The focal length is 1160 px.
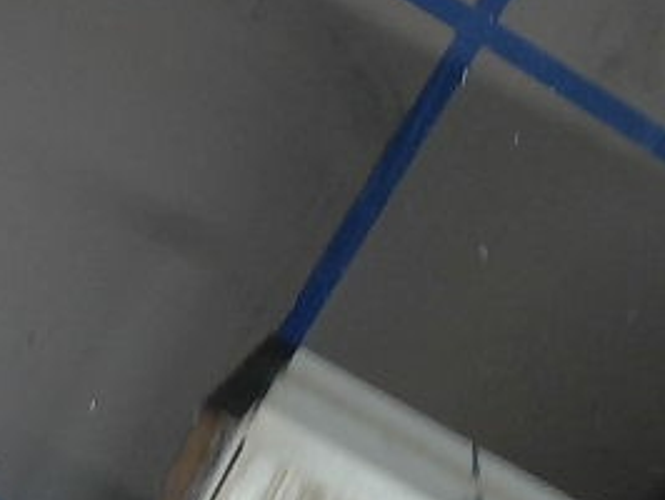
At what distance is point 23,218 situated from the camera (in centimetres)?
42.0

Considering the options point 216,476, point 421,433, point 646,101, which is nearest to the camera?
point 216,476

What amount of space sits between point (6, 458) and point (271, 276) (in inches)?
4.79

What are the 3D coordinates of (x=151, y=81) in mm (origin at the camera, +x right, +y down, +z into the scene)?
(-64, -60, 410)

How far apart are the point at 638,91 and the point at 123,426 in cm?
22.2

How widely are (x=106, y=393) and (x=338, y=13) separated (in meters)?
0.162

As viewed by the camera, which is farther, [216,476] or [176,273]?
[176,273]

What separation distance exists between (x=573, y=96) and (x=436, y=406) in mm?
123

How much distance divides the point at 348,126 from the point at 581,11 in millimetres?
90

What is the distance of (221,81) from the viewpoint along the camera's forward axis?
1.343ft

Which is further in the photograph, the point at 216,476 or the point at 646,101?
the point at 646,101

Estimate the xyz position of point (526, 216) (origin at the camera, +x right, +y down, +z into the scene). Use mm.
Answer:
(69, -12, 414)

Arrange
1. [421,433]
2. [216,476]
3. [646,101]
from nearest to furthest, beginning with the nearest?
[216,476] < [421,433] < [646,101]

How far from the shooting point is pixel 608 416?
0.425 m

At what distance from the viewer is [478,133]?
40.9cm

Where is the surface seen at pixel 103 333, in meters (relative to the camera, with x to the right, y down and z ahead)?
(-0.084, 0.031, 0.427)

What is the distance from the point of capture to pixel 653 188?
41.0 cm

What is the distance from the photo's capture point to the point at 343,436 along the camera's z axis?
26.8 cm

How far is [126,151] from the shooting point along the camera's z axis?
0.415 meters

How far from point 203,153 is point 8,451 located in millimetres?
134

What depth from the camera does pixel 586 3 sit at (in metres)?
0.400

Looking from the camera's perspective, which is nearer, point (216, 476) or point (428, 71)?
point (216, 476)

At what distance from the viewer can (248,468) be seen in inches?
12.12
